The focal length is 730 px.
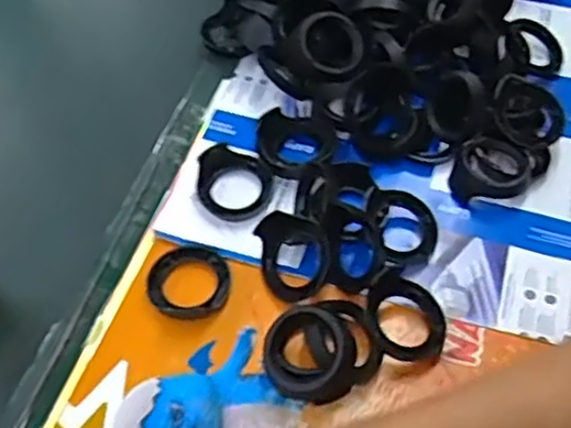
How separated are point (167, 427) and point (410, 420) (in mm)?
178

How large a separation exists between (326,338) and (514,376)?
0.128 meters

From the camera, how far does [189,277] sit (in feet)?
1.809

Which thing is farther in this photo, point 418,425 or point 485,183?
point 485,183

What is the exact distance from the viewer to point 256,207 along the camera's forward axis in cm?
59.3

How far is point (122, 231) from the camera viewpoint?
583 mm

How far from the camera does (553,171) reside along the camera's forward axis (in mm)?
604

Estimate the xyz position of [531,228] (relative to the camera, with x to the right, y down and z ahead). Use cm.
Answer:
(19.7, 1.1, 58.1)

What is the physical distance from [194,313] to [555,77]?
396 millimetres

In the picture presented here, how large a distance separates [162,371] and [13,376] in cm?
13.5

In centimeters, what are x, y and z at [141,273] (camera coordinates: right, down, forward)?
(-10.8, 4.5, 55.6)

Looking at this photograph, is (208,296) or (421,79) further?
(421,79)

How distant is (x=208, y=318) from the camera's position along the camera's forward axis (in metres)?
0.538

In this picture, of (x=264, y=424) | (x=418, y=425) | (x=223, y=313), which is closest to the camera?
(x=418, y=425)

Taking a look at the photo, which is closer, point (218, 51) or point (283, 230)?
point (283, 230)

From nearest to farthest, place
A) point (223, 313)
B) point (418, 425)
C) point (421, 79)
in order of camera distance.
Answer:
1. point (418, 425)
2. point (223, 313)
3. point (421, 79)

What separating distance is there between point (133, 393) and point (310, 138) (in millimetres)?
257

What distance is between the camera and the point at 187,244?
57.5 centimetres

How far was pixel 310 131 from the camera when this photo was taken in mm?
628

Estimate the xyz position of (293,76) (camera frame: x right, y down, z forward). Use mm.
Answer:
(7, -119, 633)

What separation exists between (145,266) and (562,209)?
0.335 metres

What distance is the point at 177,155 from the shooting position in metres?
0.635

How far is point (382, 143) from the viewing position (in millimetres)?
607
